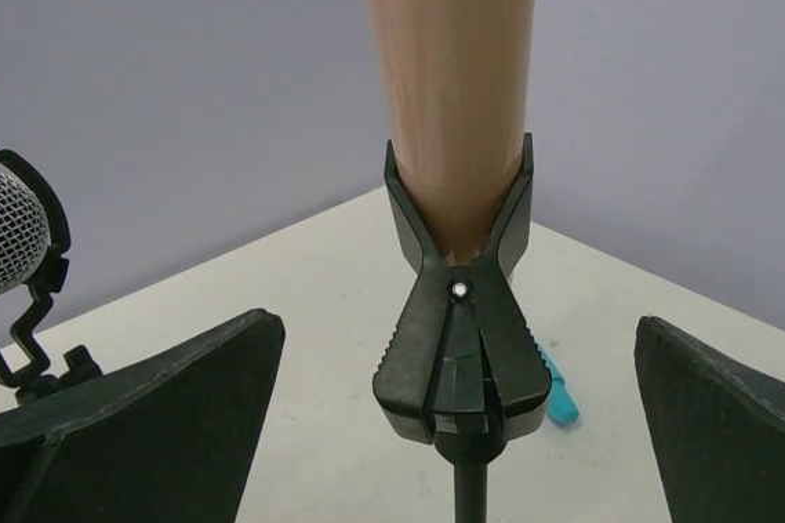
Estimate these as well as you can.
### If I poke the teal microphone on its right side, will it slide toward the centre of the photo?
Yes.

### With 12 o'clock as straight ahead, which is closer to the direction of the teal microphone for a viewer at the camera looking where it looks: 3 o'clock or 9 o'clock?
3 o'clock.

